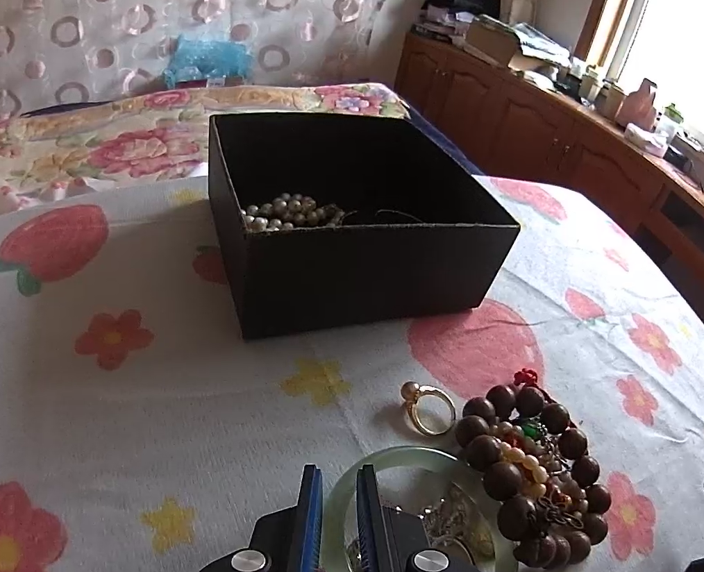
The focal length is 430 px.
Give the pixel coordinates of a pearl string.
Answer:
[287, 209]

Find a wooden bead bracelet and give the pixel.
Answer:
(503, 476)

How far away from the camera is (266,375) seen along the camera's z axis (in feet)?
0.56

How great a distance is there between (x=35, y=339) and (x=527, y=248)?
0.31 m

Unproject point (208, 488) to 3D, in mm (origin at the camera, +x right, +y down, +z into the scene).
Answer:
(-50, 68, 129)

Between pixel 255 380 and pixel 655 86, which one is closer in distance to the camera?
pixel 255 380

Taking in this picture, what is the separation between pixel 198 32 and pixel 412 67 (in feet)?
3.46

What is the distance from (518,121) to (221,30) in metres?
1.33

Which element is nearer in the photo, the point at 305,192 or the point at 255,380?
the point at 255,380

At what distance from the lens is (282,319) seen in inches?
7.00

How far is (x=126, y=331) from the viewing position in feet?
0.56

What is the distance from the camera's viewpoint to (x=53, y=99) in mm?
1452

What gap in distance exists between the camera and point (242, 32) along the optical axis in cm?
169.9

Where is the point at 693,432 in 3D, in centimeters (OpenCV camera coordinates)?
(22.0, 7.9, 19.7)

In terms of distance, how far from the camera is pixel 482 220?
0.699 ft

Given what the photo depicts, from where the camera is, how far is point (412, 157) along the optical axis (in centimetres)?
26.5

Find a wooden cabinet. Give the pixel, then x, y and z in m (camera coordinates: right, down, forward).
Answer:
[551,108], at (0.710, -0.678, 1.345)

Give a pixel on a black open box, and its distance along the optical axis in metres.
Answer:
(378,275), 0.180 metres

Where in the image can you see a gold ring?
(430, 410)

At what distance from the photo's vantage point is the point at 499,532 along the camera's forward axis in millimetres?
129

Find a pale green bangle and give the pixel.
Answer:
(412,455)

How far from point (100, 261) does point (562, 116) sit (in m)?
1.54

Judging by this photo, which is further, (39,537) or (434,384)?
(434,384)
